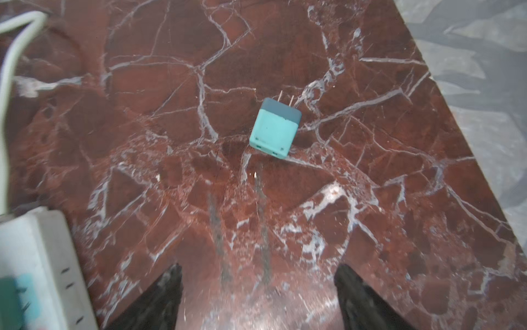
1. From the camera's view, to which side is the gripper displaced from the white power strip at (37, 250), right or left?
right
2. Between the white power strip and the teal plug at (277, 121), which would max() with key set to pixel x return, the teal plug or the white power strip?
the teal plug
